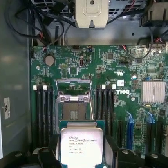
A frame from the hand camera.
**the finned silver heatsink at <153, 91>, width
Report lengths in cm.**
Best guess: 4.6 centimetres.

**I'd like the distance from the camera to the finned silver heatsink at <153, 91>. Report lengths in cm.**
The finned silver heatsink at <153, 91> sits about 30.1 centimetres away.

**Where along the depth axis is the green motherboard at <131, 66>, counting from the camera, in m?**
Roughly 0.307 metres from the viewpoint.

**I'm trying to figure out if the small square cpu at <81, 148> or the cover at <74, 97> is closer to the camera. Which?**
The small square cpu, I think.

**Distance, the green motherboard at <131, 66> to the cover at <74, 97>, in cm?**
I'd say 12.9 centimetres.

